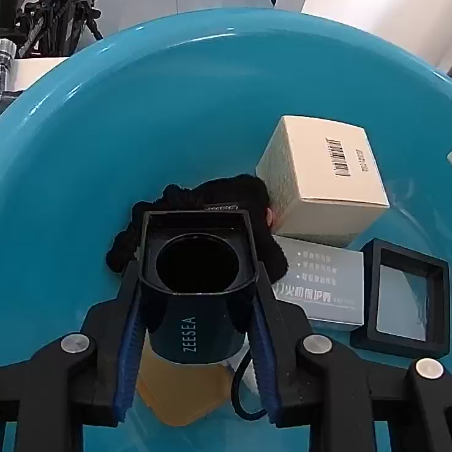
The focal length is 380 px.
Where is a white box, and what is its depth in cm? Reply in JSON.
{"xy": [316, 166], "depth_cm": 19.4}
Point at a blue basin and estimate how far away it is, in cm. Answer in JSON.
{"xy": [177, 99], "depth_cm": 19.6}
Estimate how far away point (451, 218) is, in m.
0.222
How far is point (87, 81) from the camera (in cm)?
15.4
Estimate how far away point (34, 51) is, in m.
0.925
